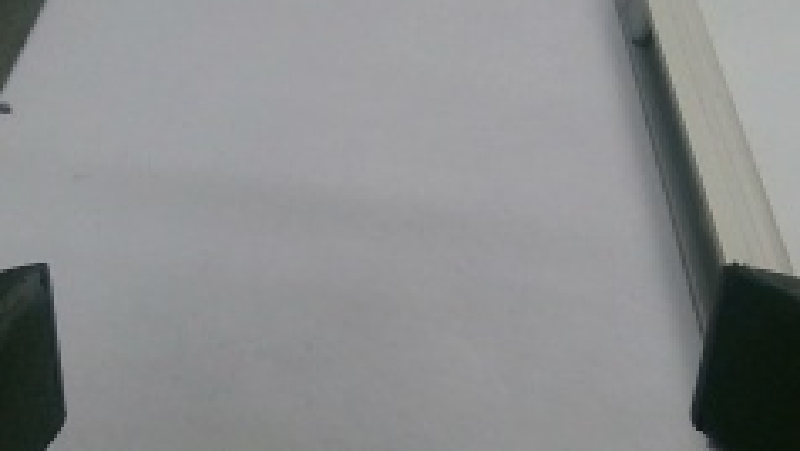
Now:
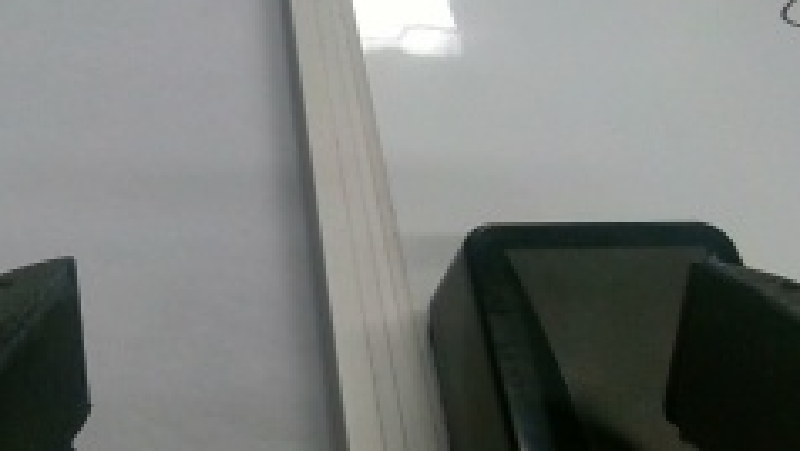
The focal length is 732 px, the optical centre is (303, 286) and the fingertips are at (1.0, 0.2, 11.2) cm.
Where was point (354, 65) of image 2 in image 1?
[743, 152]
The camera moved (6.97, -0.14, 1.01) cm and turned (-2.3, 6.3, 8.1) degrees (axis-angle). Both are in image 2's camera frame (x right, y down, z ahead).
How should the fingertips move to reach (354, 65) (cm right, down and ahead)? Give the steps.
Same point in image 1: (743, 152)
Lens distortion: small
Corrected for the turn = (743, 152) rotated by (2.3, -6.3, -8.1) degrees = (620, 77)
Parallax in x = 620 - 354 = 266 px
Pixels from centre = 620 - 303 = 317 px
Depth = (focal length * move right - pixels from centre * move ahead) / parallax = (732 * 6.97 - 317 * 1.01) / 266 = (5102.04 - 320.17) / 266 = 4781.87 / 266 = 18.0 cm
Right of the camera = (x - centre x) * depth / focal length = (354 - 303) * 18.0 / 732 = 1.3 cm
Down from the camera = (y - centre y) * depth / focal length = (65 - 286) * 18.0 / 732 = -5.4 cm
From the fingertips = (right, down, depth) - fingertips = (1.3, -5.4, 18.0) - (1.0, 0.2, 11.2) = (0.3, -5.6, 6.8) cm
If I closed now, would that point be between the fingertips? no
